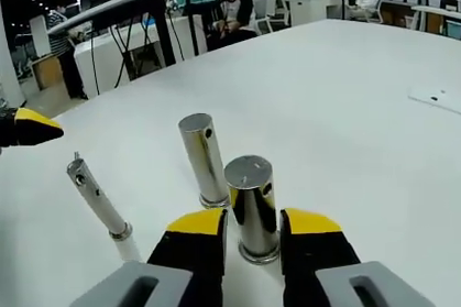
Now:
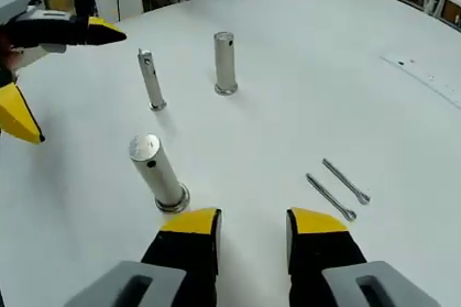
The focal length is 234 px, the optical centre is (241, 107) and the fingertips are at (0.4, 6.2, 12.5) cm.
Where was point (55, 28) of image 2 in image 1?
out of view
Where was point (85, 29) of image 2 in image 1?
[13, 125]
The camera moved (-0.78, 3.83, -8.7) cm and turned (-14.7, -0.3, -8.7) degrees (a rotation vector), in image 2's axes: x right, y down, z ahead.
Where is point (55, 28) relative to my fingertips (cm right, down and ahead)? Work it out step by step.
Same point in image 1: out of view, so can't triangulate
Depth by eye ~ 16.9 cm
Right of the camera ~ -18.7 cm
Down from the camera ~ -8.0 cm
From the fingertips = (right, down, depth) - fingertips = (-18.7, -8.0, 16.9) - (0.4, 6.2, 12.5) = (-19.1, -14.2, 4.4) cm
Is that point where the fingertips would close? no
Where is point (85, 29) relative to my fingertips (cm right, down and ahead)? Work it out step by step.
Same point in image 1: (13, 125)
Lens distortion: too large to triangulate
Depth by eye ~ 19.0 cm
Right of the camera ~ -16.0 cm
Down from the camera ~ -8.0 cm
From the fingertips = (right, down, depth) - fingertips = (-16.0, -8.0, 19.0) - (0.4, 6.2, 12.5) = (-16.4, -14.2, 6.5) cm
Is that point where the fingertips would close? no
